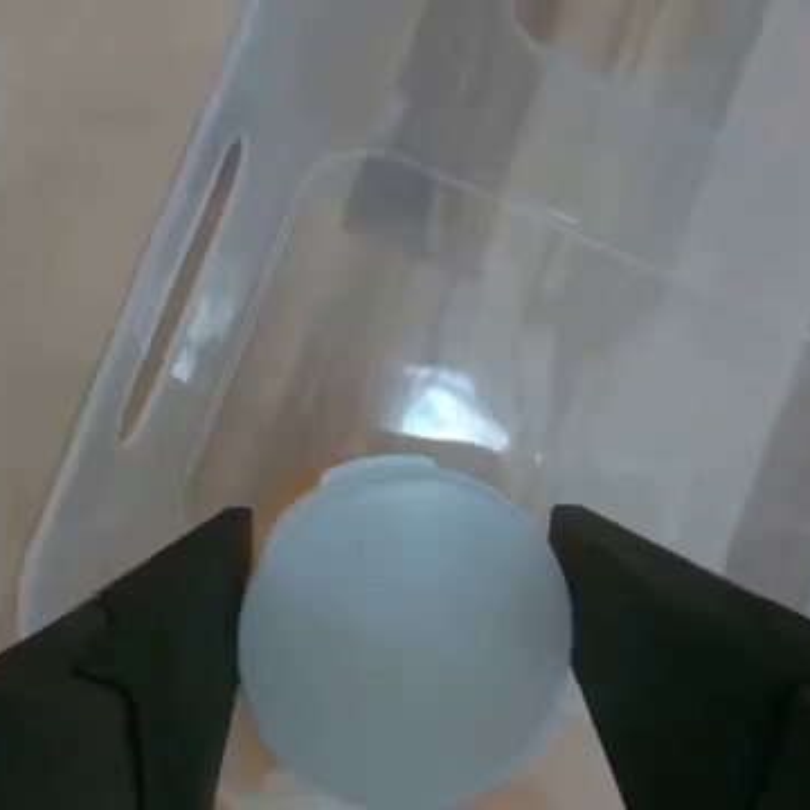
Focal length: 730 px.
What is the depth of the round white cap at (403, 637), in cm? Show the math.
Actual size ≈ 4.2 cm
Endpoints: (255, 574), (557, 703)
Apparent size = √((557 - 255)² + (703 - 574)²) = 328 px
Distance = focal length × actual size / apparent size = 730 × 4.2 / 328 = 9.3 cm
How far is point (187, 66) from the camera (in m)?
0.183
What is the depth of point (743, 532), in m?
0.198
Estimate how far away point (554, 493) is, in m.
0.193
